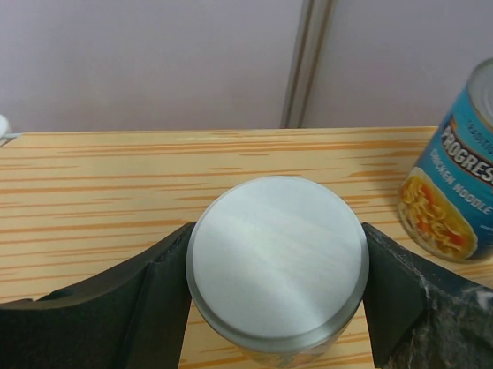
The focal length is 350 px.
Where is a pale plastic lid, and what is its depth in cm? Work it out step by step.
Position in the image: (277, 261)
Endpoints: (186, 264), (367, 264)
Span in the image = 367 - 186 = 181 px
Actual span: about 6.0 cm
Distance from the camera = focal length * actual span / span in the image = 350 * 6.0 / 181 = 11.6 cm
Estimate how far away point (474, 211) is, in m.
0.20
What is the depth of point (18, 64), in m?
0.28
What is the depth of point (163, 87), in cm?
37.4
